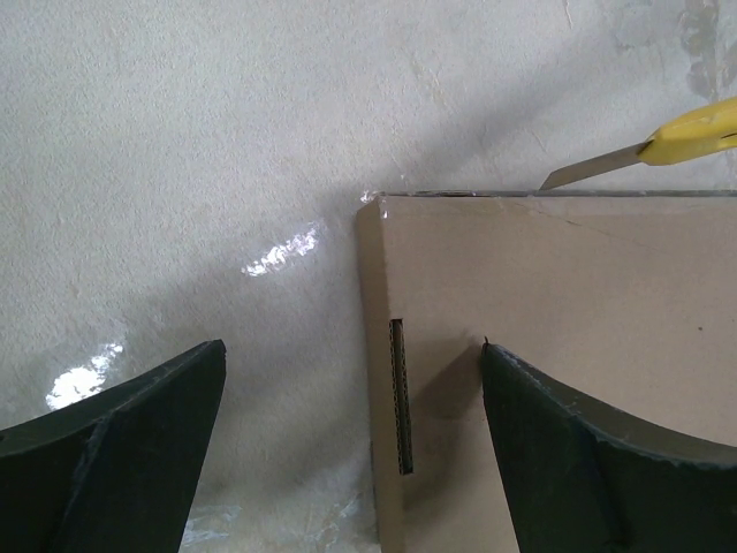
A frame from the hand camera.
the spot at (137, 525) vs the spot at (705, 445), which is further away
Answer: The spot at (137, 525), I'd say.
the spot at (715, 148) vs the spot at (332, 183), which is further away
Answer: The spot at (332, 183), I'd say.
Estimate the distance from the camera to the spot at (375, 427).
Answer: That's 6.6 inches.
